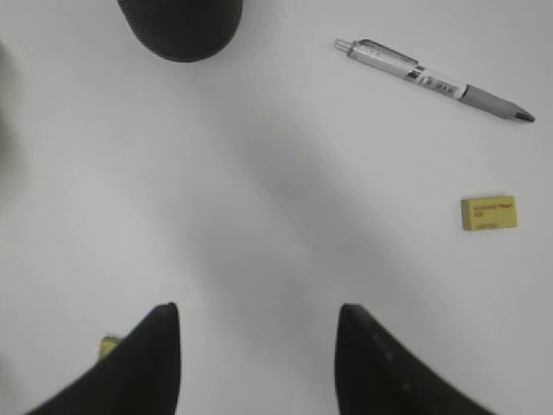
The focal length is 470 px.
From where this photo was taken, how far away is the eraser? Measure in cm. approx. 31.6 cm
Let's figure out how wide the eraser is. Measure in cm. approx. 2.1 cm
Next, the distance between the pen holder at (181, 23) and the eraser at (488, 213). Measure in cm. approx. 23.0 cm
